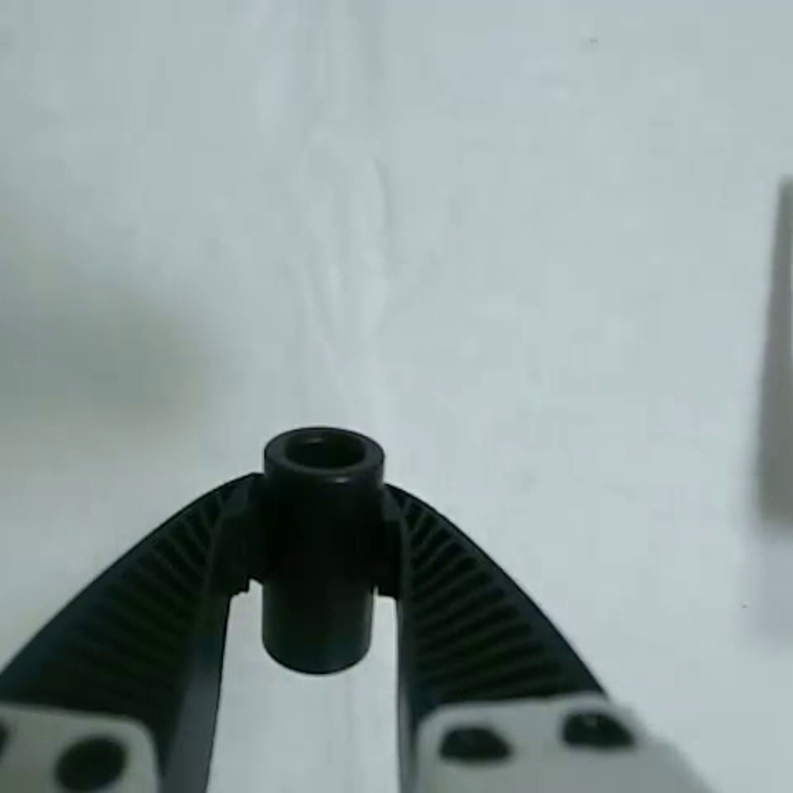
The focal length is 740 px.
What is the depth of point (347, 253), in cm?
17.4
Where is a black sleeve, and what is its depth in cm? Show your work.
Pixel: (322, 562)
Edge pixels: (328, 428), (328, 673)
Size in the image = 673 - 428 = 245 px
True size: about 4.4 cm
Depth = focal length * true size / size in the image = 740 * 4.4 / 245 = 13.3 cm
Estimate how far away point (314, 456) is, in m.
0.140
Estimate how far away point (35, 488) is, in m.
0.178
